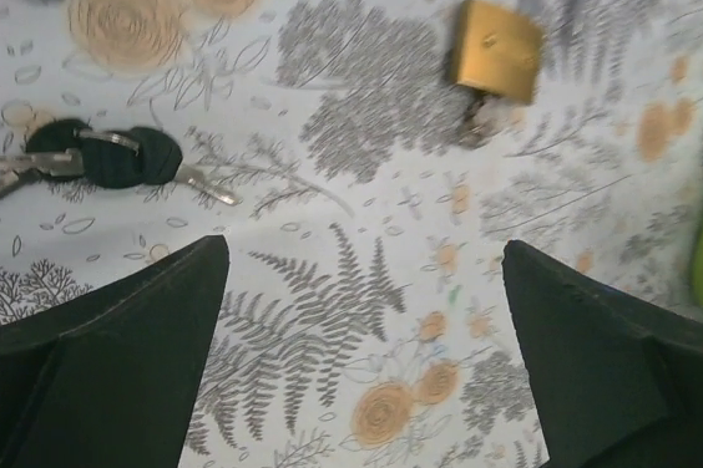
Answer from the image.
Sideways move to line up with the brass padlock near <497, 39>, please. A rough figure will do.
right 7 cm
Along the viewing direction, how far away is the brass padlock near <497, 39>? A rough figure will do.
about 26 cm
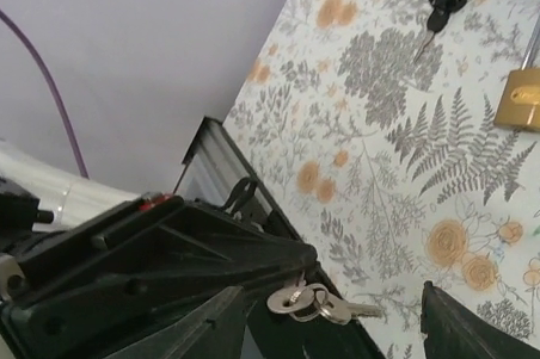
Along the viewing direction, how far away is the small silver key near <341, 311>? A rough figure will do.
about 20 cm
